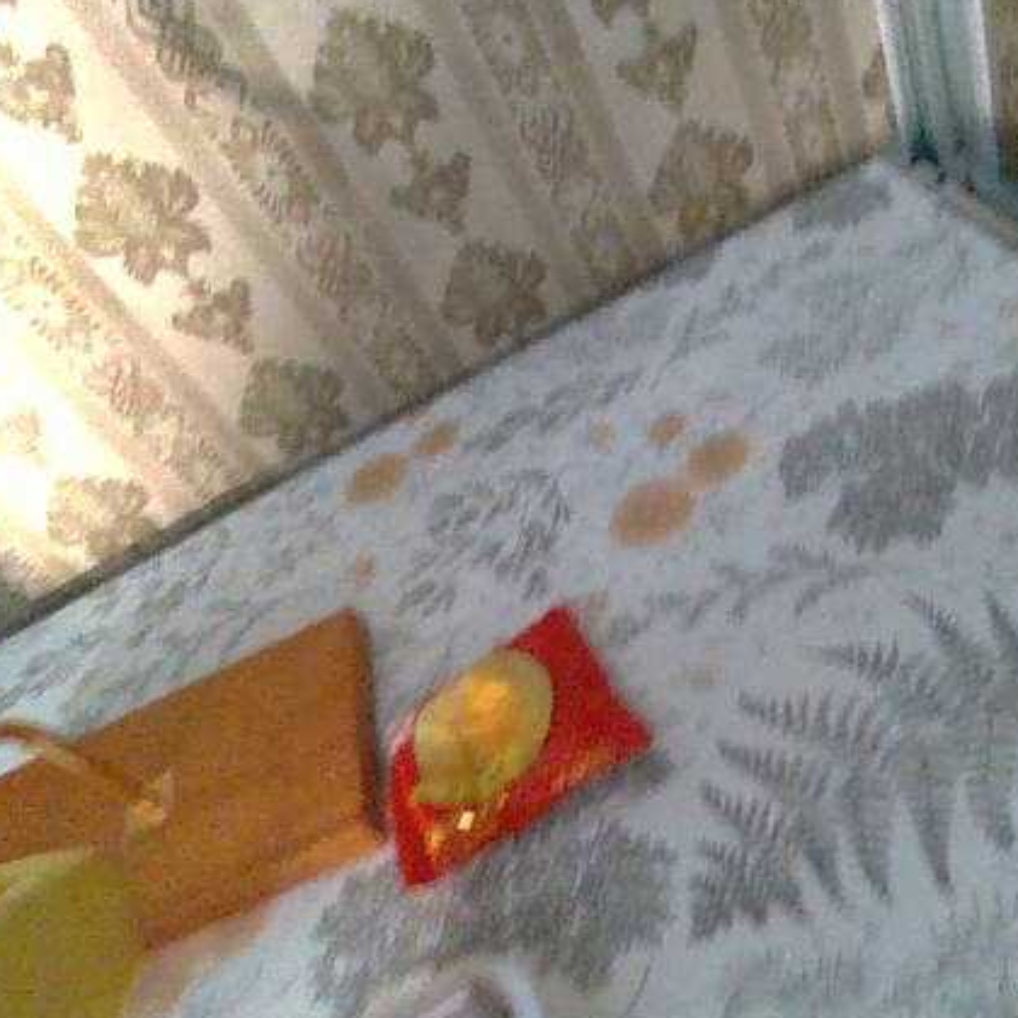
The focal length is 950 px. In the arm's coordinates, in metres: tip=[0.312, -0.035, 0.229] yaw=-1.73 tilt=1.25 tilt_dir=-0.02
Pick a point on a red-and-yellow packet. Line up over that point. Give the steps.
Red-and-yellow packet: at (507, 738)
Spot straight below the gripper: below the picture
Gap right in the picture ≈ -0.115 m
Gap up in the picture ≈ 0.157 m
Picture right, in the arm's axes = (cos(yaw), sin(yaw)) = (cos(-1.73), sin(-1.73)) = (-0.159, -0.987)
Picture up, in the arm's axes = (-sin(yaw), cos(yaw)) = (0.987, -0.159)
Move = gap right · picture right + gap up · picture up = -0.115 · (-0.159, -0.987) + 0.157 · (0.987, -0.159) = (0.173, 0.089) m
Goal = tip + move = (0.312, -0.035) + (0.173, 0.089) = (0.485, 0.054) m
Distance to move = √(0.173² + 0.089²) = 0.195 m
Lined up already (within 0.02 m)? 0.195 ≥ 0.02, so no
